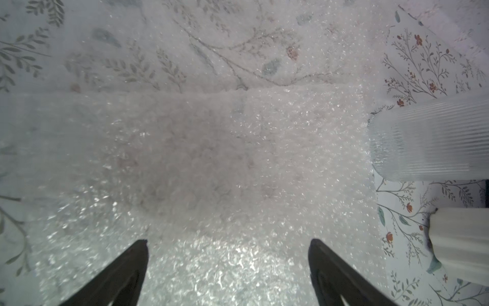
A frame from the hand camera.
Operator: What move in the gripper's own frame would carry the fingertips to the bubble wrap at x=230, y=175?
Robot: It's 0.2 inches left, 0.0 inches up and 2.6 inches forward.
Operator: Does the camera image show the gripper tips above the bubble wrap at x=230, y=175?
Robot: No.
